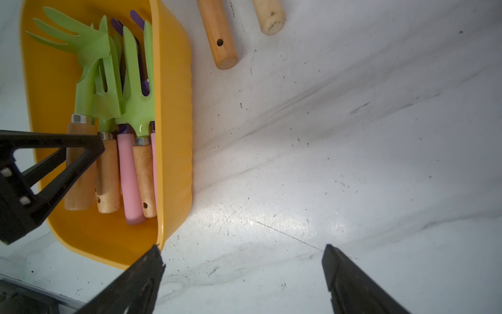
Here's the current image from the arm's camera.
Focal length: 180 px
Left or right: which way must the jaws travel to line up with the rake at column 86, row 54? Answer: left
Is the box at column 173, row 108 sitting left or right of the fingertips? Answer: left
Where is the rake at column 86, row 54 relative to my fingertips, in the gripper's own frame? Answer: 0.169 meters left, then 0.096 meters up, then 0.146 meters forward
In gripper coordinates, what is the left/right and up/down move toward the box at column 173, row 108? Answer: 0.063 meters left, then 0.055 meters up
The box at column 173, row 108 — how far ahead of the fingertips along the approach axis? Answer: 0.089 meters
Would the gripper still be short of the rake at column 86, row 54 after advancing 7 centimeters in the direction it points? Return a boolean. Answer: true
